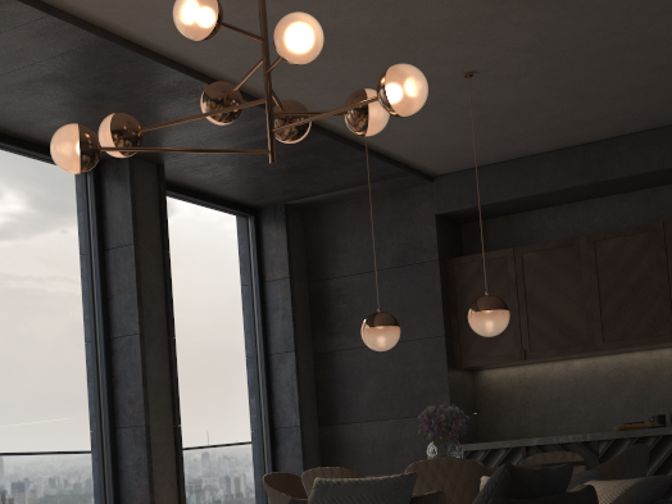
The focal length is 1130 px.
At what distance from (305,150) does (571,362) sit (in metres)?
2.67

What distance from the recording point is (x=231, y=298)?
891cm

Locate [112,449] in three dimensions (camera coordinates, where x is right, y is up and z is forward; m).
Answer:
(-1.47, -1.29, 7.33)

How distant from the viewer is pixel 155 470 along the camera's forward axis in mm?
7323

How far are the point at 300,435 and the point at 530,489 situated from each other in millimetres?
5744

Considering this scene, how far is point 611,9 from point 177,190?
3.63 m

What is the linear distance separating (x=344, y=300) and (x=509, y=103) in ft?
8.24

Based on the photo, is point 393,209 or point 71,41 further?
point 393,209

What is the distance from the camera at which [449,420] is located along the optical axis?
6.42 m

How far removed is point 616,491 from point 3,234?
428cm

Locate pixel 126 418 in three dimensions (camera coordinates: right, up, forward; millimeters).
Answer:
(-1378, -1091, 7352)

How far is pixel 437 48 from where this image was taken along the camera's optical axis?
636 cm

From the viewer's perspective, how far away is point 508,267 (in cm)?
871

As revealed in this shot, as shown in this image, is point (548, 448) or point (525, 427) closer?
point (548, 448)

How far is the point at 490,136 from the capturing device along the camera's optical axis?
26.5 feet

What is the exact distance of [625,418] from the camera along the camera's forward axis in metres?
8.45

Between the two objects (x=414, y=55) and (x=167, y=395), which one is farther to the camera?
(x=167, y=395)

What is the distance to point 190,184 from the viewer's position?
848 centimetres

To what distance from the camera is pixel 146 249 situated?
302 inches

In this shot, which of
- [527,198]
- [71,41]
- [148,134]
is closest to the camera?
[71,41]

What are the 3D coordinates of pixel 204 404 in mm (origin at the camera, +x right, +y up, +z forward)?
(-980, -1134, 8359)

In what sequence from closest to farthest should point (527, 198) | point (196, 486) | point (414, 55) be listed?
point (414, 55)
point (196, 486)
point (527, 198)

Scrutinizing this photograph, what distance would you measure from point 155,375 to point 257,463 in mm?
1666
